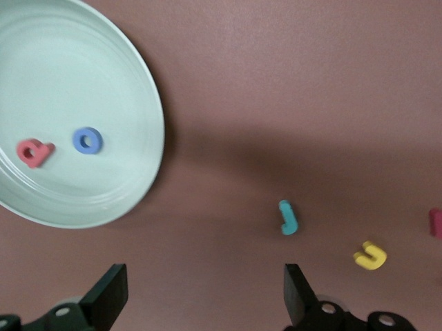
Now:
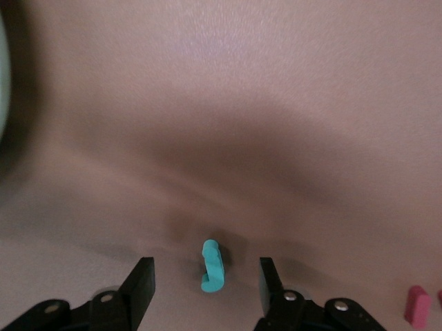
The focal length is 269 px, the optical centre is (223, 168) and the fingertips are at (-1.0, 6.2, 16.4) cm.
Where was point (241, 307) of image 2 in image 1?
[313, 244]
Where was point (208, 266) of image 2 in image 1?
[284, 217]
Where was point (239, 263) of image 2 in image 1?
[307, 214]
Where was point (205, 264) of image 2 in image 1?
[282, 216]
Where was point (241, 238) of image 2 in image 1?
[304, 199]
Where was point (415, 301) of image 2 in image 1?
[433, 219]
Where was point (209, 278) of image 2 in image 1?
[286, 225]
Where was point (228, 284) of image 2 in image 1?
[300, 228]
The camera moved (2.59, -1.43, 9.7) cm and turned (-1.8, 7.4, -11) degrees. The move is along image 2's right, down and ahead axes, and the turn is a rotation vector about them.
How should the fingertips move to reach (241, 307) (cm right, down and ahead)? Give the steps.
In image 1: (313, 244)
Lens distortion: small
Corrected for the turn = (313, 244) rotated by (1.8, -7.4, 11) degrees = (261, 245)
Disparity in y = 245 − 307 = -62 px
Pixels from centre = 245 − 168 = 77 px
Depth = (focal length × move down − pixels from centre × move ahead) ÷ disparity = (269 × (-1.43) − 77 × 9.7) ÷ (-62) = (-384.67 − 746.9) ÷ (-62) = -1131.57 ÷ (-62) = 18.3 cm
Right of the camera = (x − centre x) × depth ÷ focal length = (241 − 223) × 18.3 ÷ 269 = 1.2 cm
Down from the camera = (y − centre y) × depth ÷ focal length = (307 − 168) × 18.3 ÷ 269 = 9.5 cm
Offset = (right, down, depth) − fingertips = (1.2, 9.5, 18.3) − (-1.0, 6.2, 16.4) = (2.2, 3.3, 1.9) cm
Between the fingers? no
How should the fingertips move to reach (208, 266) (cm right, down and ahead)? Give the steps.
In image 1: (284, 217)
Lens distortion: small
Corrected for the turn = (284, 217) rotated by (1.8, -7.4, 11) degrees = (239, 215)
Disparity in y = 215 − 266 = -51 px
Pixels from centre = 215 − 168 = 47 px
Depth = (focal length × move down − pixels from centre × move ahead) ÷ disparity = (269 × (-1.43) − 47 × 9.7) ÷ (-51) = (-384.67 − 455.9) ÷ (-51) = -840.57 ÷ (-51) = 16.5 cm
Right of the camera = (x − centre x) × depth ÷ focal length = (208 − 223) × 16.5 ÷ 269 = -0.9 cm
Down from the camera = (y − centre y) × depth ÷ focal length = (266 − 168) × 16.5 ÷ 269 = 6.0 cm
Offset = (right, down, depth) − fingertips = (-0.9, 6.0, 16.5) − (-1.0, 6.2, 16.4) = (0.1, -0.2, 0.1) cm
Between the fingers? yes
